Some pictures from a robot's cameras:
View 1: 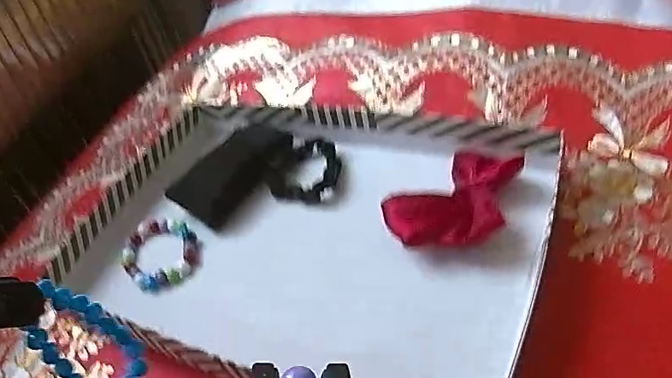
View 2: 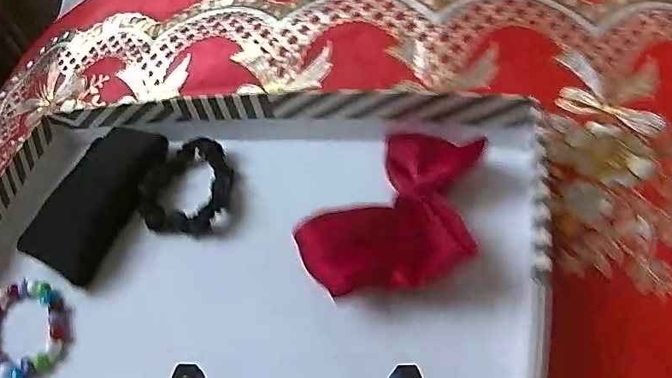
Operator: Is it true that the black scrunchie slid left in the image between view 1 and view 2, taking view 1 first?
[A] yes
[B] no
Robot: A
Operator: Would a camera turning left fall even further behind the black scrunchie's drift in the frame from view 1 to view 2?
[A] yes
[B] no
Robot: B
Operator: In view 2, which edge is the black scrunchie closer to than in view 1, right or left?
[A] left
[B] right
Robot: A
